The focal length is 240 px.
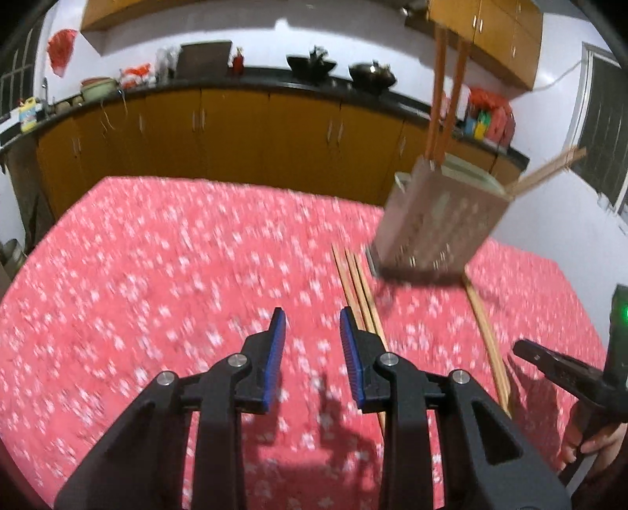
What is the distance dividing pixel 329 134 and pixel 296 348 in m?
1.254

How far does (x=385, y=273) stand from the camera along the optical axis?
26.6 cm

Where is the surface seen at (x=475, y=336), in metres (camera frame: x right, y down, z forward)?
(0.191, 0.095, 0.226)

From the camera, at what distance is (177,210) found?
29.0cm

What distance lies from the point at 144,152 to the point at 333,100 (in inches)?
45.84

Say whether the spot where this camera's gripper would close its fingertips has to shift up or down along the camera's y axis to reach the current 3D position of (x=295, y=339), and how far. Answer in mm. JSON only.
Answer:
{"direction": "down", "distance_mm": 36}

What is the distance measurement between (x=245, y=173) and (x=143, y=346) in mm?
1325

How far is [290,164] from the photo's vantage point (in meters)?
1.308

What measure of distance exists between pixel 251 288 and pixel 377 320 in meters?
0.126

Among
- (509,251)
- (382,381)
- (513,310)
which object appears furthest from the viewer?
(509,251)

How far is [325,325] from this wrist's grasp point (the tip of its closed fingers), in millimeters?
86

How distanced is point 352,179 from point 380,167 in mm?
190

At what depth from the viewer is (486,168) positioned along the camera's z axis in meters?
1.307

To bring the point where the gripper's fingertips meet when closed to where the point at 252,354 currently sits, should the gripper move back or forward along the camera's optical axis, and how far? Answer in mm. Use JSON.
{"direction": "back", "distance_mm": 46}

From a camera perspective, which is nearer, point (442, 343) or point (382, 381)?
point (382, 381)

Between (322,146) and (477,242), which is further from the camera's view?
(322,146)

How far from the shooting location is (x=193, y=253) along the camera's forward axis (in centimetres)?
24.2

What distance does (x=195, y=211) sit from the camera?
0.974ft

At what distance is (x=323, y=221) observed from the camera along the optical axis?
1.085 ft

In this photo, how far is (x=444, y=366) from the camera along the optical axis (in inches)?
7.60

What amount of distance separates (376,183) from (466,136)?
70.5 centimetres

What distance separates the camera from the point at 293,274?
25.1 cm

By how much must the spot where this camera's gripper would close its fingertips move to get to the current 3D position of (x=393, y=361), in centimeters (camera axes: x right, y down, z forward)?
(2.9, 0.3, -5.4)

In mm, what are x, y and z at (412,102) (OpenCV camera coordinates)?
(783, -1204, 1502)

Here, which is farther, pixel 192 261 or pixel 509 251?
pixel 509 251

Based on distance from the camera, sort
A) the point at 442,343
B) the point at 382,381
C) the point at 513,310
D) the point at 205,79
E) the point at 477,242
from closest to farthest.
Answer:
the point at 382,381 → the point at 442,343 → the point at 477,242 → the point at 513,310 → the point at 205,79

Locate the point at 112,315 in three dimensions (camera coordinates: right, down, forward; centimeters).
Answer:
(-18.7, 5.5, 16.1)
